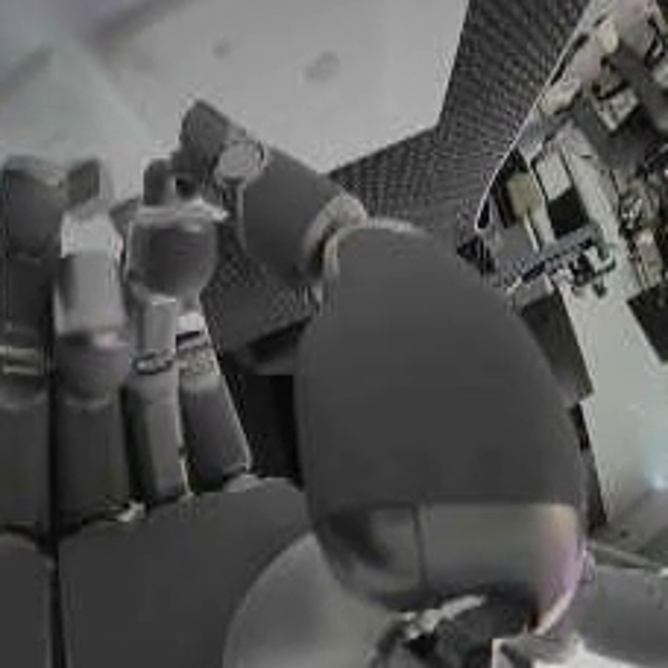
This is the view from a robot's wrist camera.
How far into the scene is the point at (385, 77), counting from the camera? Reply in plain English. Around 0.189 meters.
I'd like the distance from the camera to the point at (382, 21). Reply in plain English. It's roughly 0.151 meters from the lens.
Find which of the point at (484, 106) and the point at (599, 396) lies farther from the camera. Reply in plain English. The point at (599, 396) is deeper.
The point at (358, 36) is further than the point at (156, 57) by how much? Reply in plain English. 0.036 meters more distance.
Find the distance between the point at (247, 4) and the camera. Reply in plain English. It's 0.114 meters away.
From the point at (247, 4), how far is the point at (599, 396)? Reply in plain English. Straight line: 3.514 meters.
